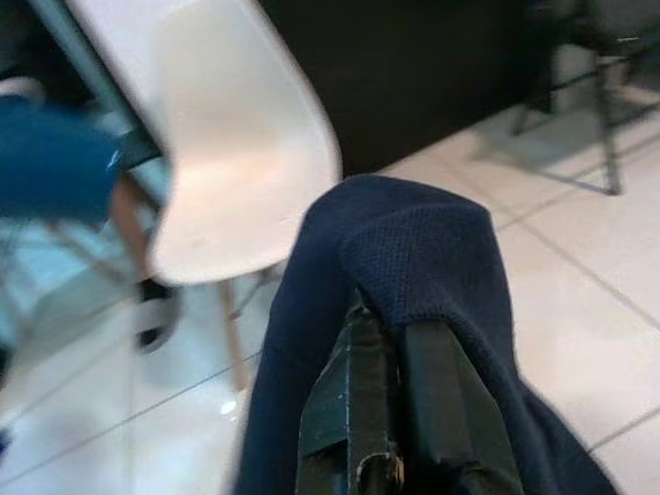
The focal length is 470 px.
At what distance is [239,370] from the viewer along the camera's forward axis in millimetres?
1050

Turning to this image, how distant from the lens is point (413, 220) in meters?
0.09

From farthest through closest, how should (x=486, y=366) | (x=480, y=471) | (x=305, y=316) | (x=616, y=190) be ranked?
1. (x=616, y=190)
2. (x=305, y=316)
3. (x=486, y=366)
4. (x=480, y=471)

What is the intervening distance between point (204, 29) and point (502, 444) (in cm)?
101.5

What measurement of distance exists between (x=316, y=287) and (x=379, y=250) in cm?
2.6

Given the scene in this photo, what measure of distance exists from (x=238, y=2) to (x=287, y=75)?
165 mm

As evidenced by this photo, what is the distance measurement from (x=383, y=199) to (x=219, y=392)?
1.08 metres

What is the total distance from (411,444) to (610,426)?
89.1 cm

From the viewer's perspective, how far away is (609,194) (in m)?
1.07

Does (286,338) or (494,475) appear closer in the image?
(494,475)

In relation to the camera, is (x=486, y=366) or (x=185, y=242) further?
(x=185, y=242)

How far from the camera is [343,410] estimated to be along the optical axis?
67 mm

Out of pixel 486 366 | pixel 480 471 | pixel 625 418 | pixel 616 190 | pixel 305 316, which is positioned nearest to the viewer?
pixel 480 471

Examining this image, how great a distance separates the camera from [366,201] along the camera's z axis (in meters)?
0.12

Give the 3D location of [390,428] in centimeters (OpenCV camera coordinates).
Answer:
(0.8, 2.5, 6.4)

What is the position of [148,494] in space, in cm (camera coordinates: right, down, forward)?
(-37.1, 50.6, 97.5)

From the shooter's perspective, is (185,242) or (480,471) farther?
(185,242)

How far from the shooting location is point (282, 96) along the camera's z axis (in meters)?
0.94

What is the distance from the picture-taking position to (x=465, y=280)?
9.3 cm

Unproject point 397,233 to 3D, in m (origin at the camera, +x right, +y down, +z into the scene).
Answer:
(0.013, -0.002, 0.089)

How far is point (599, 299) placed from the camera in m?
0.91

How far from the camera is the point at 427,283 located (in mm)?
84

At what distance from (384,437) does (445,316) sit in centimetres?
2.5
